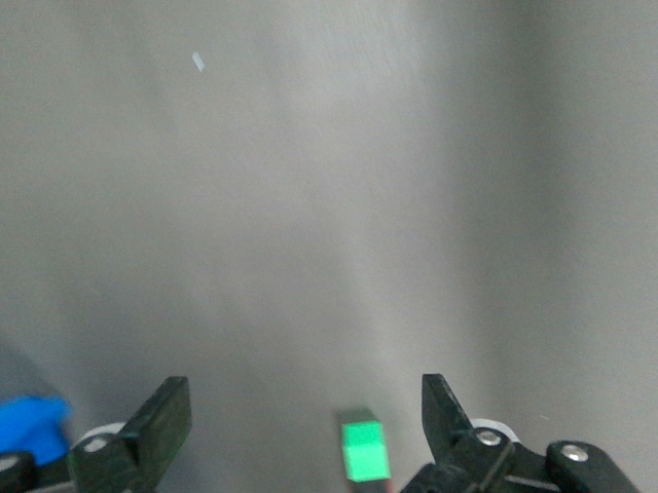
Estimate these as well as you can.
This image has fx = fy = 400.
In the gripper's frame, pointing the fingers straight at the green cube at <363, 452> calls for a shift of 3.9 centimetres right and 14.4 centimetres down.
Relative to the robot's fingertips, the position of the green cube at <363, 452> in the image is lower.
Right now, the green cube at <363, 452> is 24.5 centimetres from the gripper tips.
